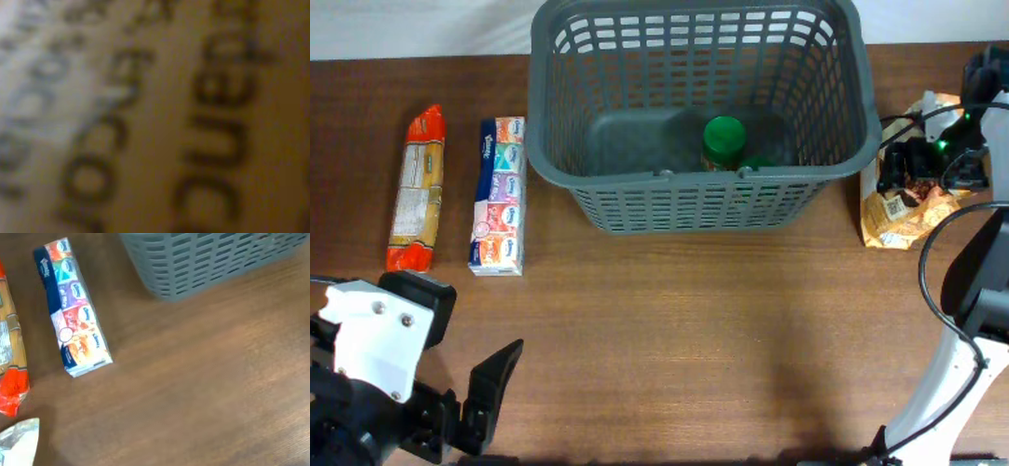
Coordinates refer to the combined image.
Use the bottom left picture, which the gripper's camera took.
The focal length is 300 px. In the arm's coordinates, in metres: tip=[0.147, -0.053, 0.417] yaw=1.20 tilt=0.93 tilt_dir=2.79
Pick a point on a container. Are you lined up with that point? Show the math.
Container: pixel (222, 243)
Spot straight below the gripper: (187, 453)
Gap right in the image ~ 0.051 m
Gap up in the image ~ 0.274 m
Image right, in the arm's axes = (cos(yaw), sin(yaw)) = (cos(1.20), sin(1.20)) = (0.362, 0.932)
Image up, in the arm's axes = (-sin(yaw), cos(yaw)) = (-0.932, 0.362)
Move = gap right * image right + gap up * image up = 0.051 * (0.362, 0.932) + 0.274 * (-0.932, 0.362) = (-0.237, 0.147) m
Goal = tip + move = (0.147, -0.053) + (-0.237, 0.147) = (-0.090, 0.094) m
Distance to move = sqrt((-0.237)**2 + 0.147**2) = 0.279 m
Lined up (within 0.02 m)? 0.279 >= 0.02, so no
